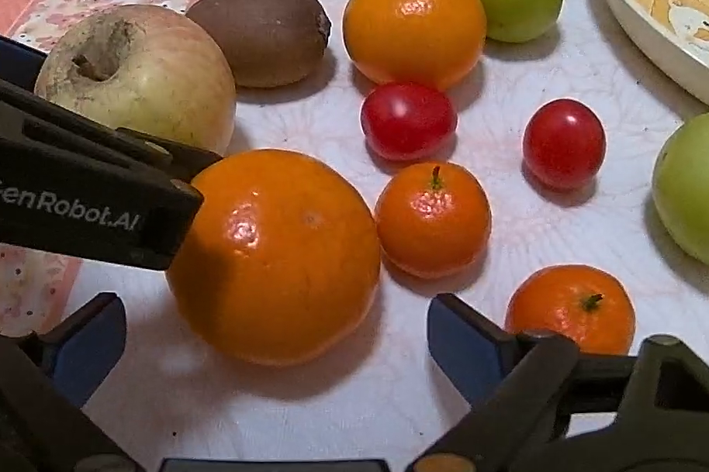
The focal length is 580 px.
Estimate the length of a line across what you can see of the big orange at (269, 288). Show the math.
Actual size ≈ 5.9 cm
Opposite edges: (248, 363), (307, 156)
Apparent size = √((307 − 248)² + (363 − 156)²) = 215 px
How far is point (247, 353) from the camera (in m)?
0.15
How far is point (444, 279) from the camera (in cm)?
18.0
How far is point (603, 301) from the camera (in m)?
0.14
